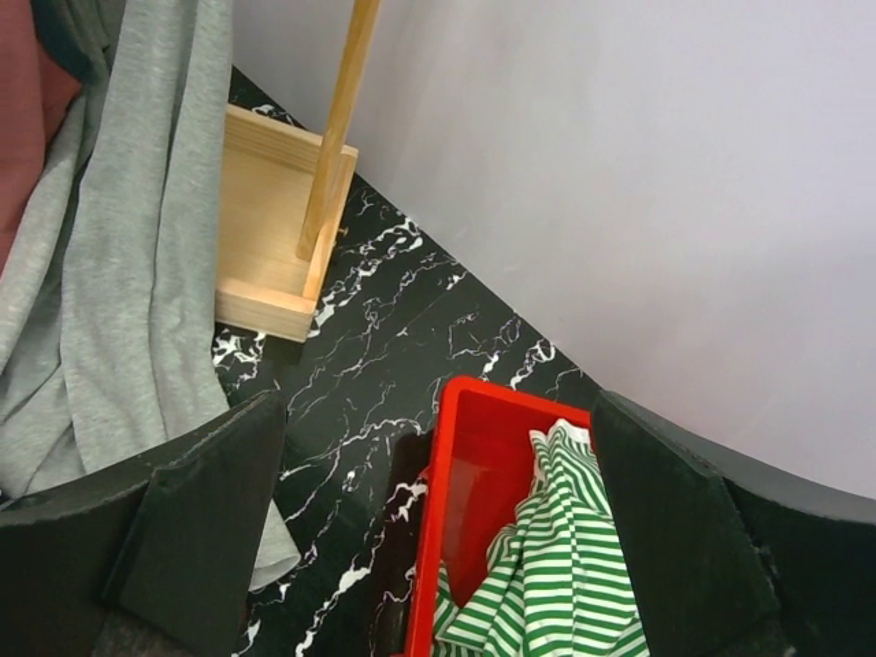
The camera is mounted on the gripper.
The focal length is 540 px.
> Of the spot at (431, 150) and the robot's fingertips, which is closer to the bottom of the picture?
The robot's fingertips are nearer the bottom of the picture than the spot at (431, 150).
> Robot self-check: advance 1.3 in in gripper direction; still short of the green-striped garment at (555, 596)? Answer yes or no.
No.
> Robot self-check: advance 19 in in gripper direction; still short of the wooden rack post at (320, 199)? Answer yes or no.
No.
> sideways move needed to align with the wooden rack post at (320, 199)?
Just about 0.110 m to the left.
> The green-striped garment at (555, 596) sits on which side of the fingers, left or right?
Right, that's it.
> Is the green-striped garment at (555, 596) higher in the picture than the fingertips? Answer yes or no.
No.
